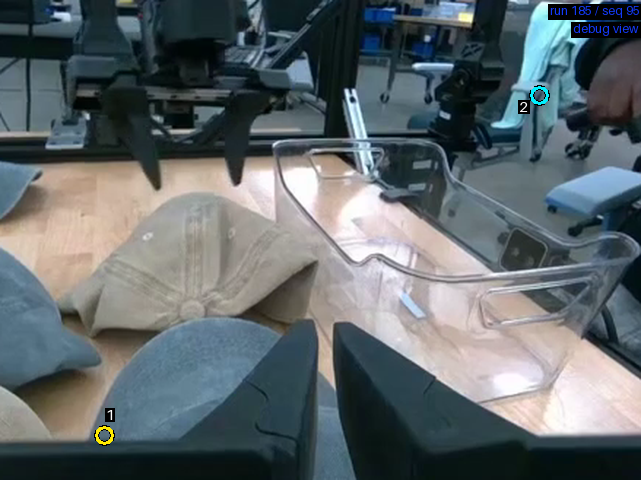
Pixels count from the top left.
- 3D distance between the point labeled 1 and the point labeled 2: 275.0 cm.
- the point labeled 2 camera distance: 254.6 cm.
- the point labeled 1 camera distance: 23.1 cm.
